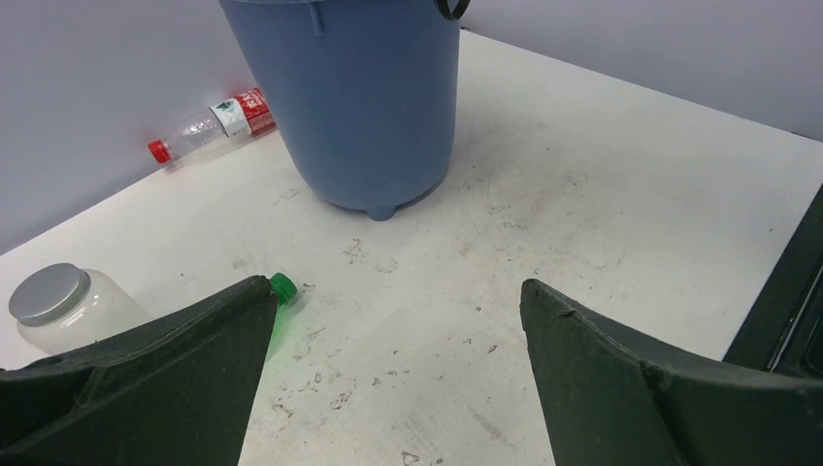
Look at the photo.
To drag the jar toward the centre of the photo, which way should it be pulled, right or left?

Right

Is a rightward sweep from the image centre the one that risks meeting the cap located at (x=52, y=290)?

No

